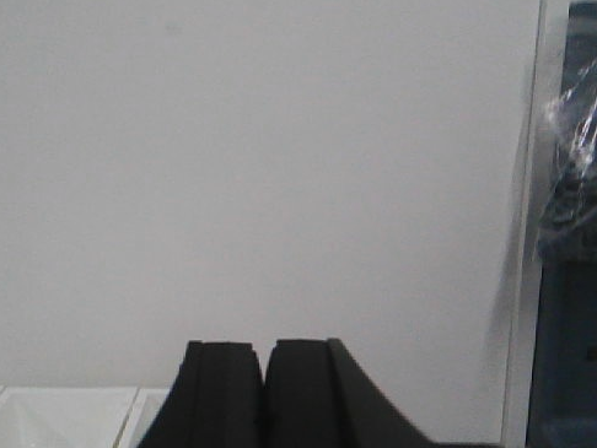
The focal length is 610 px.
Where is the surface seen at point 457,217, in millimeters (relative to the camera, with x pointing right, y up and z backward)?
(184, 7, -721)

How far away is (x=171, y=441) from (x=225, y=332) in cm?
67.8

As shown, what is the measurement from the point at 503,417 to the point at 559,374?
9.4 centimetres

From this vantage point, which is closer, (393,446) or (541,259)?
(393,446)

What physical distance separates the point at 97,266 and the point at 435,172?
0.41 metres

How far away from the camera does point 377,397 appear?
9.6 cm

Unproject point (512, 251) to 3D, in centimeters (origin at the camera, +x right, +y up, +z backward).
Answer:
(25.0, -3.2, -73.1)

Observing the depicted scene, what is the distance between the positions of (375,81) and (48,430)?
0.55 meters

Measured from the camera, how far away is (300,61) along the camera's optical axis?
67.3cm

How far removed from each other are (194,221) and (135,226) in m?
0.07

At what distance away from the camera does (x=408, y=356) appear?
0.76 metres

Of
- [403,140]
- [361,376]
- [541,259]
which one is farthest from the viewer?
[403,140]

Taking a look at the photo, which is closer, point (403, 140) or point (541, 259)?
point (541, 259)

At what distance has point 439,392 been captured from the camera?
30.56 inches

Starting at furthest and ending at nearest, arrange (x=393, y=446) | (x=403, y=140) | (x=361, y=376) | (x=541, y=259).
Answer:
(x=403, y=140) > (x=541, y=259) > (x=361, y=376) > (x=393, y=446)

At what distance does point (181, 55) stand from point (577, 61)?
41.9cm

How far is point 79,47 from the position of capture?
0.66m

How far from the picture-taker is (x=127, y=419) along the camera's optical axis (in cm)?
64.5

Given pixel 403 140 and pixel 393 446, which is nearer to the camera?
pixel 393 446

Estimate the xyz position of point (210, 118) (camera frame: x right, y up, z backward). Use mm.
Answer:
(-100, 120, -685)

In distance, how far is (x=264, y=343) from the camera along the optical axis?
755 millimetres

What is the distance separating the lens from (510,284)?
0.74m

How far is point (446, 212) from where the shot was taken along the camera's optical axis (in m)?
0.72
